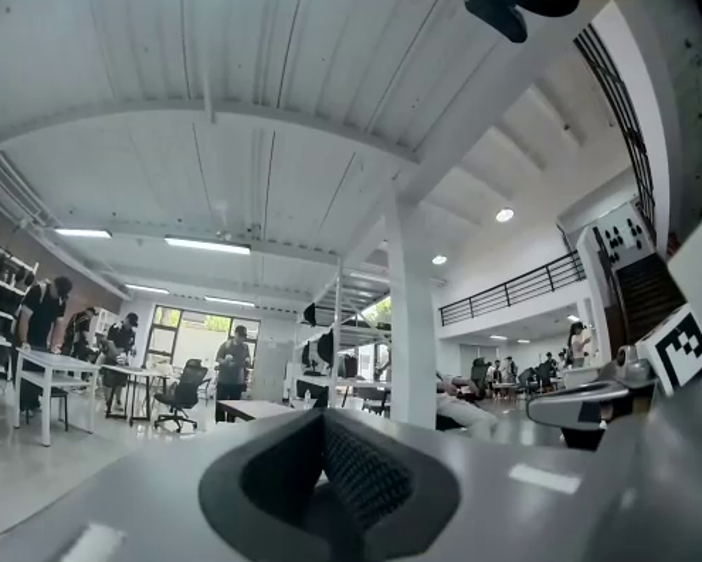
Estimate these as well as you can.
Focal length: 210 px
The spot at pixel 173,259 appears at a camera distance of 329 cm.
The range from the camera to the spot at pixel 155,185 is 180 cm.
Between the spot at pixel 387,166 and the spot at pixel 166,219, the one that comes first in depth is the spot at pixel 387,166.
